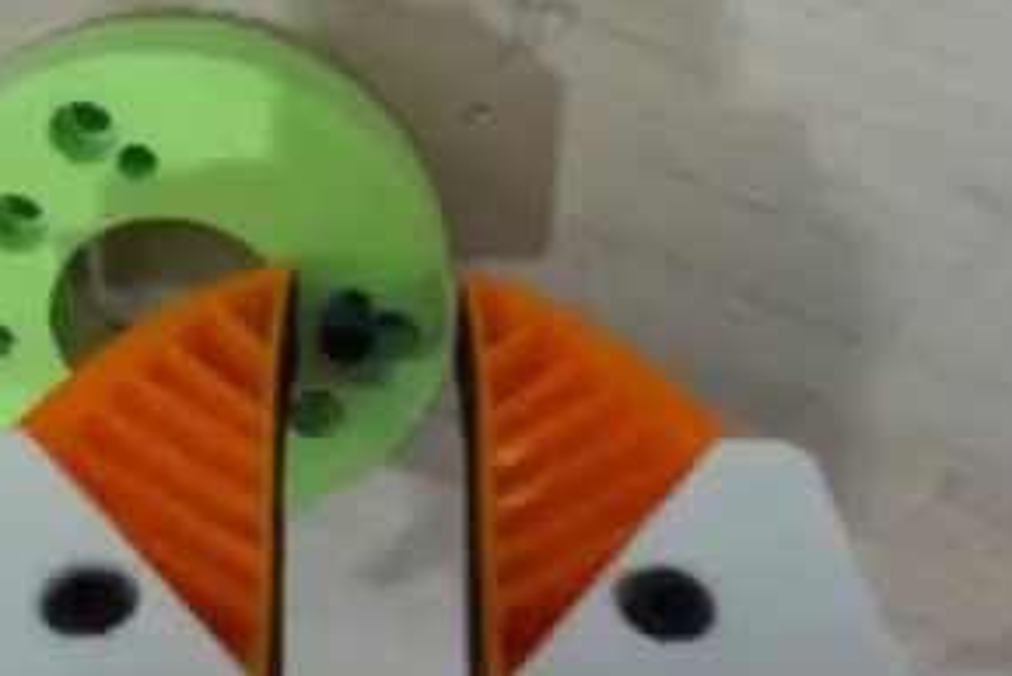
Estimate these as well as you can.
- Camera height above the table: 186 mm
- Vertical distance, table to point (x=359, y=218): 19 mm
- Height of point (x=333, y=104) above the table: 16 mm
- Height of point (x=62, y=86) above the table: 18 mm
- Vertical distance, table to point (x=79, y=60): 17 mm
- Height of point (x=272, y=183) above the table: 19 mm
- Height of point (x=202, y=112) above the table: 18 mm
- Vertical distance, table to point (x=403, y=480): 0 mm
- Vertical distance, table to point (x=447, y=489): 0 mm
